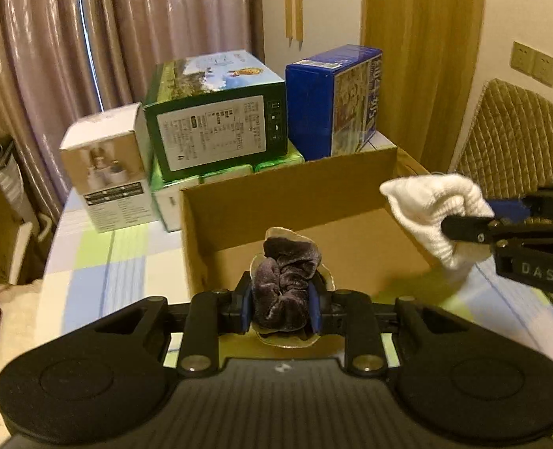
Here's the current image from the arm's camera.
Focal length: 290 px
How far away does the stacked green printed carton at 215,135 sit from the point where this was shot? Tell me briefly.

Roughly 0.401 m.

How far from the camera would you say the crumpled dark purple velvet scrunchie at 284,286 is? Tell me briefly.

Its depth is about 0.140 m.

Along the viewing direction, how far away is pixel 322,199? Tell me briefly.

0.444 m from the camera.

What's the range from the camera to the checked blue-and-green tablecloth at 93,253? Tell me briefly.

Approximately 0.447 m.

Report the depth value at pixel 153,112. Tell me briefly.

The camera is 0.348 m from pixel 153,112.

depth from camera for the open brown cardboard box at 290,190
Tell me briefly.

It's roughly 0.413 m from the lens.

